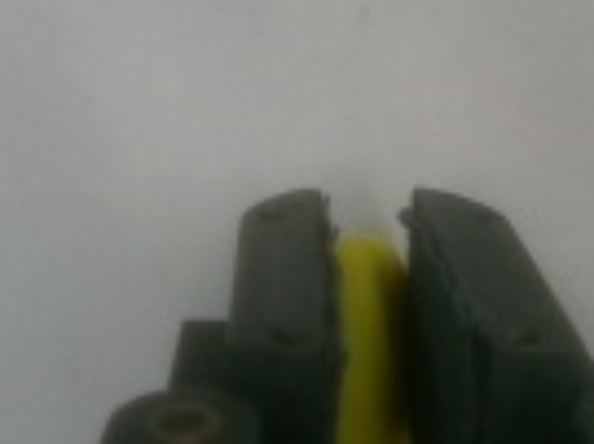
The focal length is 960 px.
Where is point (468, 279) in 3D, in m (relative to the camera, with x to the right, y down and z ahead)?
(0.014, 0.005, 0.080)

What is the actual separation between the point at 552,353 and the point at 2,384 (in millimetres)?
70

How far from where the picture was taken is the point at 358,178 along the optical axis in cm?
12.0

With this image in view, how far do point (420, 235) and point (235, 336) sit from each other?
0.079 ft

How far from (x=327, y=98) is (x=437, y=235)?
40 mm

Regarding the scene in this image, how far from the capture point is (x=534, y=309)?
3.02 inches

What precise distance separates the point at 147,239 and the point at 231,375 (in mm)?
48

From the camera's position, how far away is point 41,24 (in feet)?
0.411

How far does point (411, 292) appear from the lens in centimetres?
9.1

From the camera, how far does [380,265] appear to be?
0.094m

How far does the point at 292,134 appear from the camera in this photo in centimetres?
12.2

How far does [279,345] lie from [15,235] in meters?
0.057

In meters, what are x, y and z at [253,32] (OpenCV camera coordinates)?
(-0.006, -0.025, 0.125)

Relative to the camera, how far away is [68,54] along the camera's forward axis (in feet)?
0.408

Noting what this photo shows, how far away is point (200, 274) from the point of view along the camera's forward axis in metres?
0.117

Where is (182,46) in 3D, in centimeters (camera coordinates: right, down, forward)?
(-1.5, -2.3, 12.5)

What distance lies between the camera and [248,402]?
0.073 meters

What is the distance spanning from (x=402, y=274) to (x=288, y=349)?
0.99 inches
